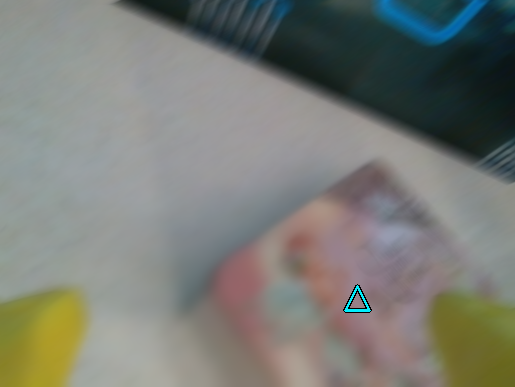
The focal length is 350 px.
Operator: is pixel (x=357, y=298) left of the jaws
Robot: No
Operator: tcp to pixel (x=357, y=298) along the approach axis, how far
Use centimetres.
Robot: Something like 12.5 centimetres.
